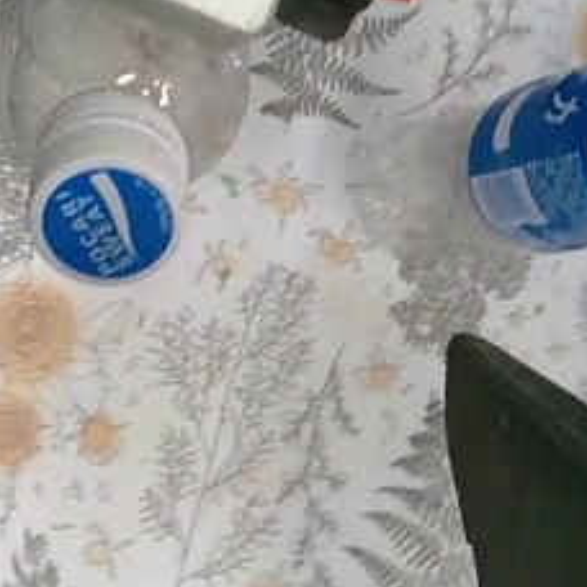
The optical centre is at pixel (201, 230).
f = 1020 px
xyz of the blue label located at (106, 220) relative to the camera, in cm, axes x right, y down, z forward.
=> (-1.7, -0.2, 18.6)
